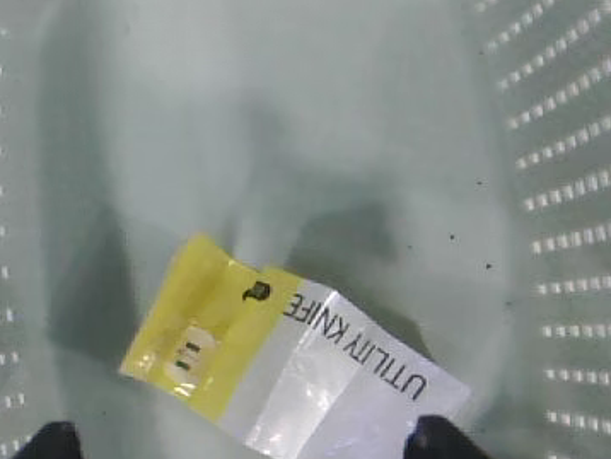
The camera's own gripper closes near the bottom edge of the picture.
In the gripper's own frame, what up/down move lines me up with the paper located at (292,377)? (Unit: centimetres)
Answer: Go 2.7 cm down.
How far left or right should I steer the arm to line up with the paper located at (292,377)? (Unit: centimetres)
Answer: Roughly 1.3 cm right.
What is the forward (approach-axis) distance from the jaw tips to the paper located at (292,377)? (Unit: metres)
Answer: 0.061 m forward.
